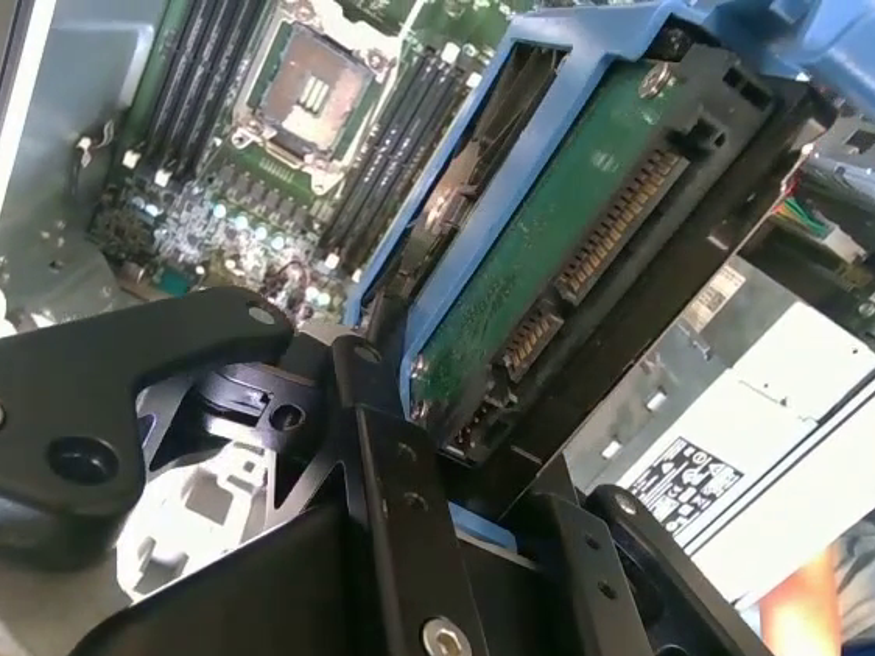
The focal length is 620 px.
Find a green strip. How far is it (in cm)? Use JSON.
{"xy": [606, 144], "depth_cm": 9.6}
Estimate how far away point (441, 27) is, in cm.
35.7
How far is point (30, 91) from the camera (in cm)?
24.1
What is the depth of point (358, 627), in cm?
7.0
